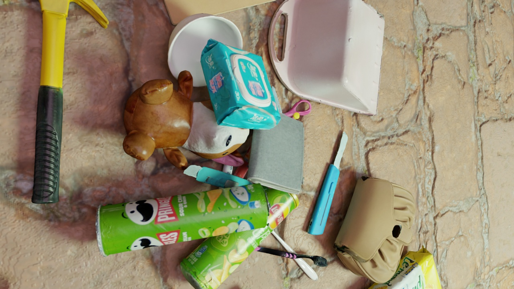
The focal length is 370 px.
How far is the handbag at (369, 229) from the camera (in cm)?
74.7
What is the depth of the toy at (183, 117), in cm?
54.5
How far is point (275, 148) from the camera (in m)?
0.598
